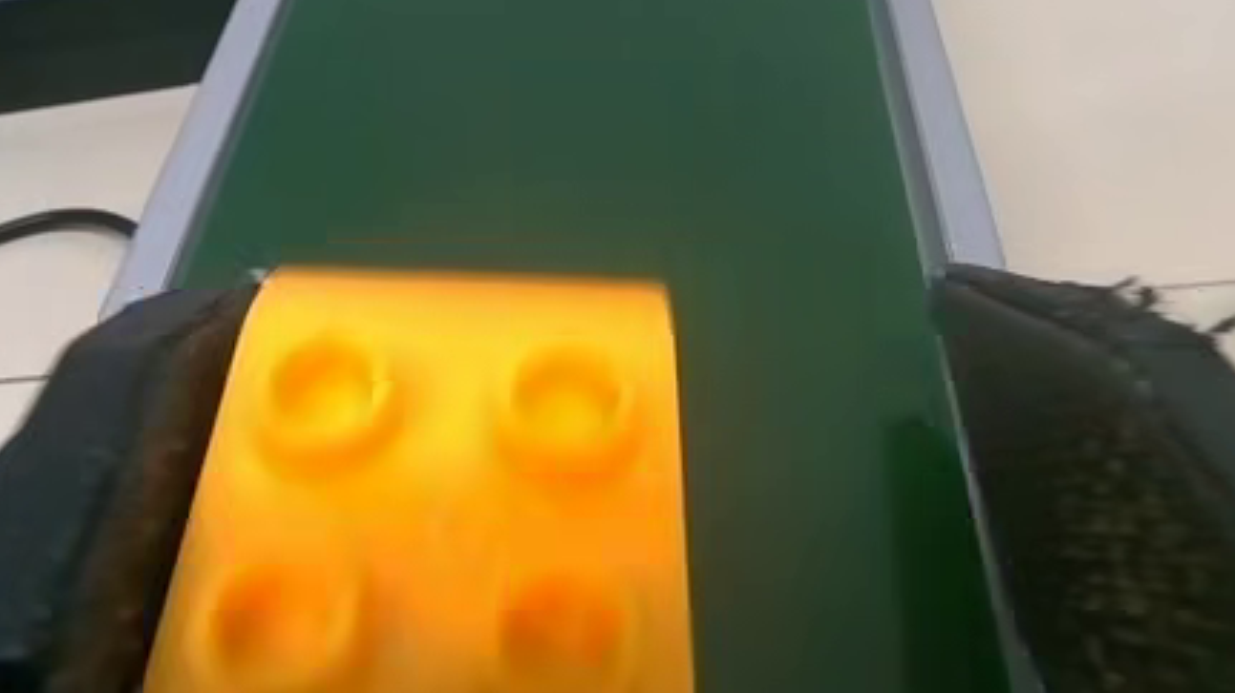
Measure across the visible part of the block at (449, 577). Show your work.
Physical size ≈ 3.3 cm
Edge pixels: (173, 577), (686, 577)
Size in the image = 686 - 173 = 513 px
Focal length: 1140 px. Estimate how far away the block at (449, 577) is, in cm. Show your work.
Depth = focal length · physical size / size in the image = 1140 · 3.3 / 513 = 7.3 cm
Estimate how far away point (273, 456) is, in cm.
7.8
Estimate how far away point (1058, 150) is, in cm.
23.6
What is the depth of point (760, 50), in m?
0.149
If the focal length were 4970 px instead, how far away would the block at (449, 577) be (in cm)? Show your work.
Depth = focal length · physical size / size in the image = 4970 · 3.3 / 513 = 32.0 cm
